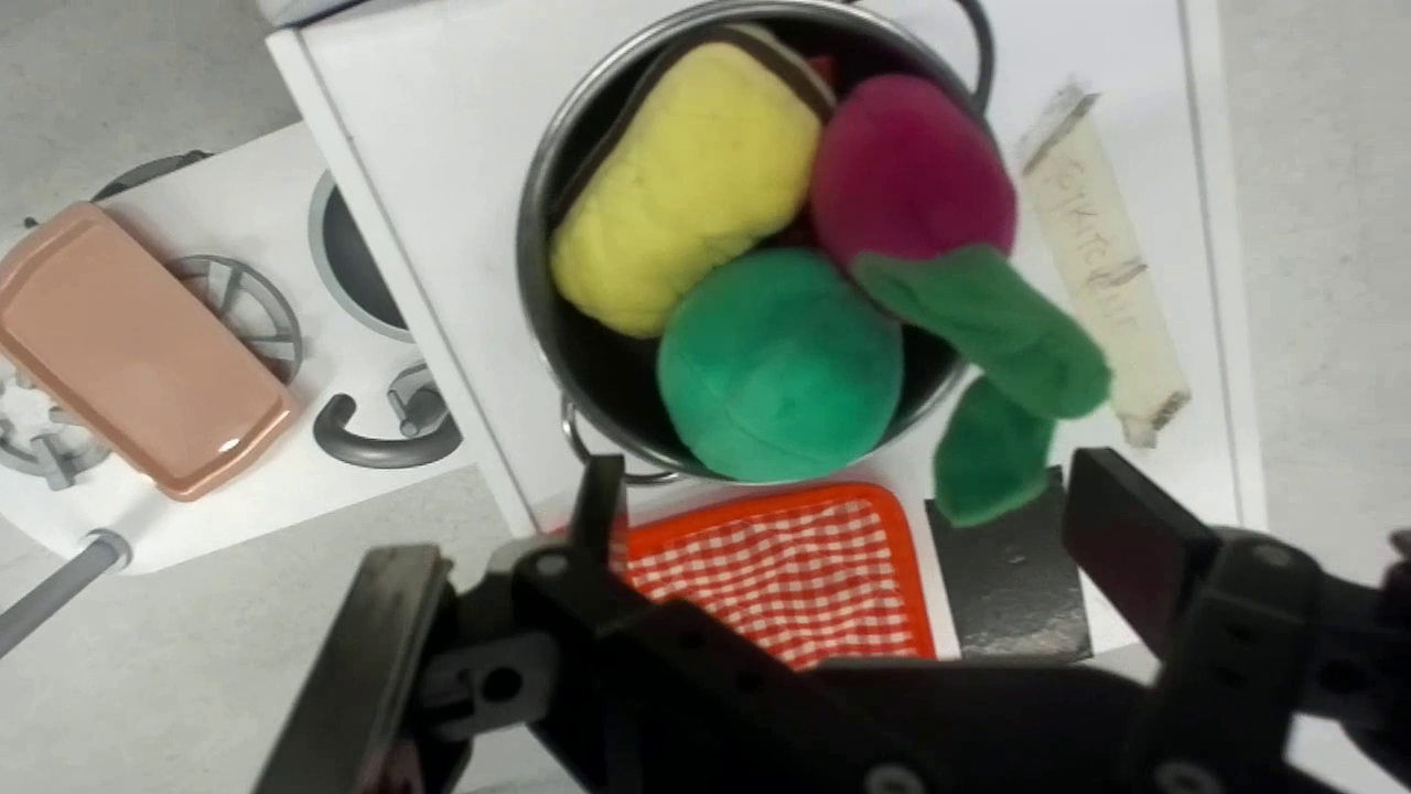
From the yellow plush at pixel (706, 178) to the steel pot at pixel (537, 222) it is 4.5 centimetres.
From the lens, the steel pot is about 20.1 centimetres away.
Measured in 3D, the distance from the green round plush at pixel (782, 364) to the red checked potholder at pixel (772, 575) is 12.6 centimetres.
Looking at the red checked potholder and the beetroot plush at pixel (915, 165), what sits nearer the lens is the beetroot plush.
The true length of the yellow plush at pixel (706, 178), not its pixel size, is 7.8 centimetres.
